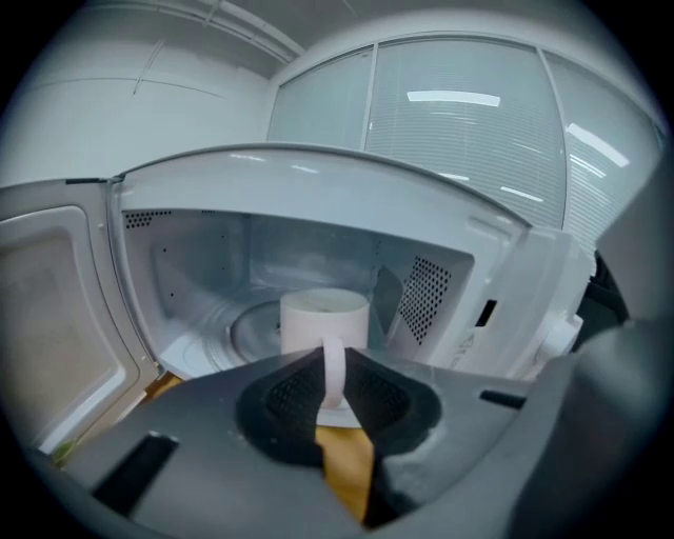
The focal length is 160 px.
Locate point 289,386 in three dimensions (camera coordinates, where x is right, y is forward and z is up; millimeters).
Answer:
(-23, 65, -57)

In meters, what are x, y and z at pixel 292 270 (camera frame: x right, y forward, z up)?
(-0.102, 0.365, -0.001)

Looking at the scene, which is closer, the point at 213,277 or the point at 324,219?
the point at 324,219

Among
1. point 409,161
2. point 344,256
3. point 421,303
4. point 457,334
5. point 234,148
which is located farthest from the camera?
point 409,161

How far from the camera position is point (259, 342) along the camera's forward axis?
0.208m

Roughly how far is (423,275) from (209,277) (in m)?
0.325

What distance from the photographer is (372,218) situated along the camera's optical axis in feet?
0.226

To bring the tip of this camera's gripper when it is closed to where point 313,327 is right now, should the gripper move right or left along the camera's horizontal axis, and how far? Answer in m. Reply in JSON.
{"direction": "left", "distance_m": 0.025}

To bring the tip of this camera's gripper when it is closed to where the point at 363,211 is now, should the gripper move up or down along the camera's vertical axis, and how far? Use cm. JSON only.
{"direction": "up", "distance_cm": 8.0}

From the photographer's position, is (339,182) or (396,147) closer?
(339,182)

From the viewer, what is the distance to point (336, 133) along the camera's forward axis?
88.8cm

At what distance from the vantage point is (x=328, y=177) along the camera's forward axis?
63mm

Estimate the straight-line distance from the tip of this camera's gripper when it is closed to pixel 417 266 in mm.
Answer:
97

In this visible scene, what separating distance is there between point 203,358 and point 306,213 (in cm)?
22.0

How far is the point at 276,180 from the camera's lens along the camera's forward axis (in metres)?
0.064

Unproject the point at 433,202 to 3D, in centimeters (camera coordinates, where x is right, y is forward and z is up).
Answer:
(4.6, 6.5, 3.2)

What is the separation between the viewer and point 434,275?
11.5 cm

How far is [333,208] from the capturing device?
6.8 cm

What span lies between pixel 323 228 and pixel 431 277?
0.838 ft

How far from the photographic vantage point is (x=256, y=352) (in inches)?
7.49

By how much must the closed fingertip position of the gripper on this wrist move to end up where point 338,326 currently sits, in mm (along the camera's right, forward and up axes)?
(-6, 4, 11)

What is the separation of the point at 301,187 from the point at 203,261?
0.262 meters

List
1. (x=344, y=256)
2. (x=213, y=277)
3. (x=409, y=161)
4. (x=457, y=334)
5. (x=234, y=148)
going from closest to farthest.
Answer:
(x=234, y=148)
(x=457, y=334)
(x=213, y=277)
(x=344, y=256)
(x=409, y=161)

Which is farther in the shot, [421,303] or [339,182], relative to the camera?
[421,303]

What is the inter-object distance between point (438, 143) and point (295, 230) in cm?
84.5

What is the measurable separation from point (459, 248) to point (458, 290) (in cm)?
2.8

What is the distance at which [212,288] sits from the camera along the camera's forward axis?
0.818ft
